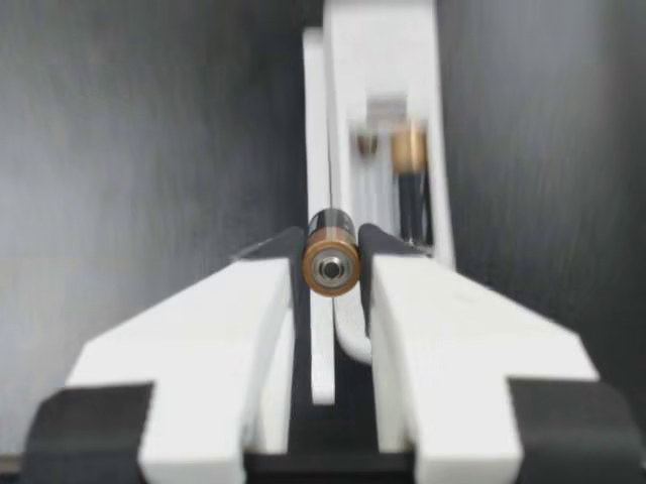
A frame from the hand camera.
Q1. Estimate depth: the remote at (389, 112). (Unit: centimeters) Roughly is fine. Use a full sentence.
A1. The distance from the camera to the remote at (389, 112) is 25 centimeters.

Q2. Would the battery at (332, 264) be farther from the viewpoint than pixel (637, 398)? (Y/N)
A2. N

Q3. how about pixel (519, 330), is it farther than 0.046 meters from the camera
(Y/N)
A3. Y

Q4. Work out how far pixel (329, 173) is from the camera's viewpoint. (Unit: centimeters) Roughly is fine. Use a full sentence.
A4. Pixel (329, 173) has a depth from the camera of 27 centimeters.

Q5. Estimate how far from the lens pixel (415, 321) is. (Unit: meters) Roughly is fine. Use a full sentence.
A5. Along the camera's viewing axis, pixel (415, 321) is 0.07 meters out.

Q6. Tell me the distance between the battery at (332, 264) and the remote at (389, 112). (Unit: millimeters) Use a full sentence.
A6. From the battery at (332, 264) to the remote at (389, 112) it is 142 millimeters.

